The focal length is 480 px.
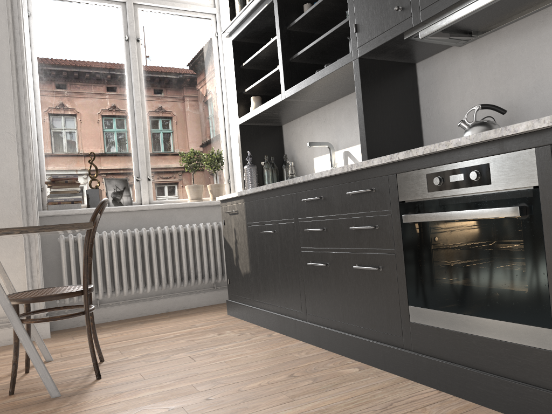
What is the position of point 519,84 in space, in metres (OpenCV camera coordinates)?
(1.10, -0.57, 2.15)

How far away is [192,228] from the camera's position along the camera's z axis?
4.22 metres

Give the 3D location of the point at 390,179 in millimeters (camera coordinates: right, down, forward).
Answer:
(490, -135, 2055)

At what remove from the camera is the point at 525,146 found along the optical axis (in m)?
1.49

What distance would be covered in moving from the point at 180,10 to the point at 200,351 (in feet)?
11.1

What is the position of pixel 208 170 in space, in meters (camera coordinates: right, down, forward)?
(-0.65, -0.39, 4.56)

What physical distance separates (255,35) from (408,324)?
2.76 meters

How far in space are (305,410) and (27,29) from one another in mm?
3867

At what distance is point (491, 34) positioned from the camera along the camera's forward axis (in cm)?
226

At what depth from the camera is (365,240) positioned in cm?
223

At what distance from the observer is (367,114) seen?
251 centimetres

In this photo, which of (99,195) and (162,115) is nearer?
(99,195)

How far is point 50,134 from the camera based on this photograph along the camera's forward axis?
4.09 m

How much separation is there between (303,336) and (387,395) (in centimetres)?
96

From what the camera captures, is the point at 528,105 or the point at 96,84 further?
the point at 96,84

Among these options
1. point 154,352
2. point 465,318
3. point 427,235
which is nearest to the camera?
point 465,318

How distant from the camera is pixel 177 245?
4.11 m

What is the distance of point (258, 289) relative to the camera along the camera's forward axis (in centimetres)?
332

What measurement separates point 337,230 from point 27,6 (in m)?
3.42

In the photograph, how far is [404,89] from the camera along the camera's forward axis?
8.65ft

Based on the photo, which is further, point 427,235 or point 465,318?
point 427,235

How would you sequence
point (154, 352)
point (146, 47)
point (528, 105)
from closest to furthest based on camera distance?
point (528, 105), point (154, 352), point (146, 47)

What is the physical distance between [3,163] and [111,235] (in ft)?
3.08
